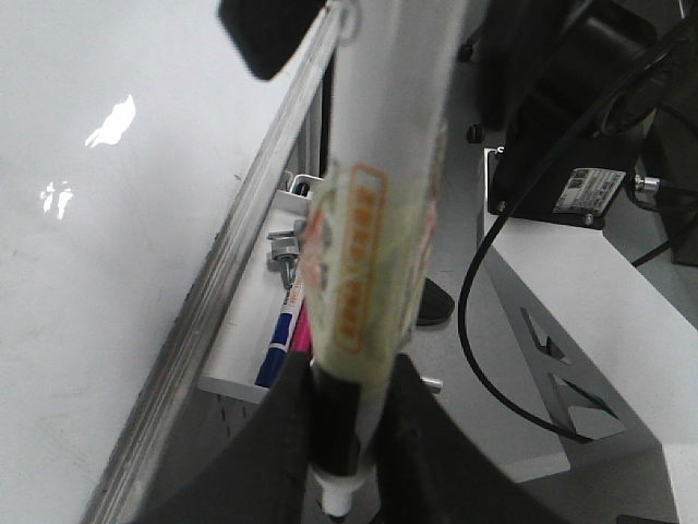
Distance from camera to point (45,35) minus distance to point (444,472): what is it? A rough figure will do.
0.16 metres

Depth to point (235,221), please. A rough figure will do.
0.29 metres

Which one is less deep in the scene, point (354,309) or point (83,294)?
point (354,309)

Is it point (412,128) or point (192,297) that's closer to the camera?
point (412,128)

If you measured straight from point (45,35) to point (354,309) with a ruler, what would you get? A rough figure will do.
0.22 metres

